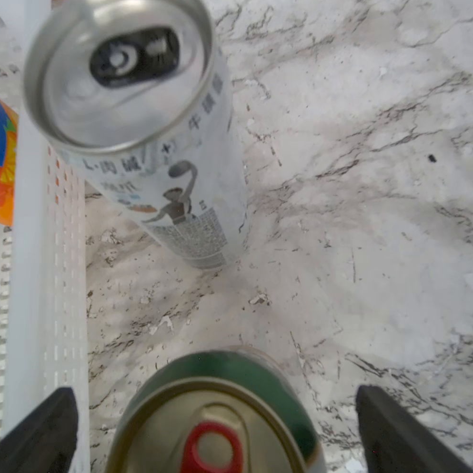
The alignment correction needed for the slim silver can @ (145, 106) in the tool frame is 17 mm left and 77 mm up.
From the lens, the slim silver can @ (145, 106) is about 81 mm away.
